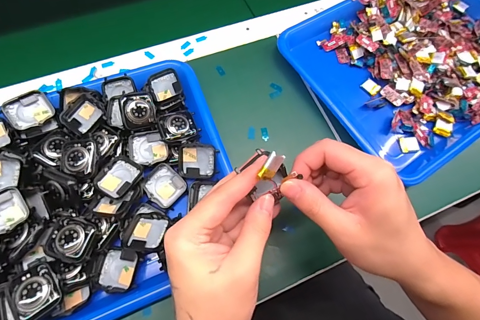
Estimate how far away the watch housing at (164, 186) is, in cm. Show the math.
Endpoints: (176, 172), (150, 200)
Real span ≈ 4.2 cm
Span in the image = √((176 − 150)² + (200 − 172)²) = 38 px
Focal length ≈ 290 px
Distance = focal length × real span / span in the image = 290 × 4.2 / 38 = 32.1 cm
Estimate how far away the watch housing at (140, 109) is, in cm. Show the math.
Endpoints: (137, 92), (137, 131)
Real span ≈ 4.3 cm
Span in the image = 131 − 92 = 39 px
Distance = focal length × real span / span in the image = 290 × 4.3 / 39 = 32.0 cm
